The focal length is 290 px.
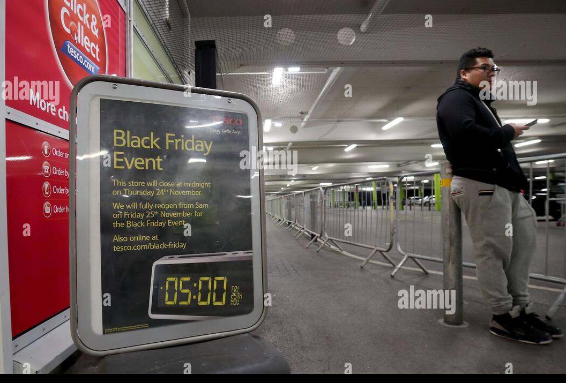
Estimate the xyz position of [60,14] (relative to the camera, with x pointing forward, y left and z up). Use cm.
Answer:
(148, 122, 97)

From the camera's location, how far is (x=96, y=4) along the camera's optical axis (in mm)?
1846

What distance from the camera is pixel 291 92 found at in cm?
657

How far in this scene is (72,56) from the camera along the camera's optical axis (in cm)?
158

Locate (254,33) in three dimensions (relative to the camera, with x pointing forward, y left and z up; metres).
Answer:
(4.35, 0.45, 2.44)

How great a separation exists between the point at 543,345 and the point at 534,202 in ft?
8.25

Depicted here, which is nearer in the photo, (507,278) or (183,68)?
(507,278)

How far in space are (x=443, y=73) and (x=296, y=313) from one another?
6.08m

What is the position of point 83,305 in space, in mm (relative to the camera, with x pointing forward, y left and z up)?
(1025, 736, -420)

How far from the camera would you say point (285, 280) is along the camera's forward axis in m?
3.94

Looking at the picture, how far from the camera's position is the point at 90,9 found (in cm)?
178

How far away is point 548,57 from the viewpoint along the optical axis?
497 cm

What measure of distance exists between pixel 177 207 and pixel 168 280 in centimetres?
31

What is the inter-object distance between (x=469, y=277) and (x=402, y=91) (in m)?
4.97

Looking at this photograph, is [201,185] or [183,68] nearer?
[201,185]

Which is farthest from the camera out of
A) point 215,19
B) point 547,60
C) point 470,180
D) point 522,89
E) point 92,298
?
point 522,89

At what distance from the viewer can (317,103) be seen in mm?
7469

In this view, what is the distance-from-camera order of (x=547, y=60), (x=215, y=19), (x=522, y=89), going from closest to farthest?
(x=215, y=19) < (x=547, y=60) < (x=522, y=89)

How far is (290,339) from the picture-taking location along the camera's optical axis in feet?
7.34

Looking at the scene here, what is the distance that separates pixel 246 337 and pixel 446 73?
6945 millimetres

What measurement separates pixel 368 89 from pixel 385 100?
3.81 feet

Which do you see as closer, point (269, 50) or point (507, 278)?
point (507, 278)

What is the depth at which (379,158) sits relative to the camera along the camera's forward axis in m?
15.7
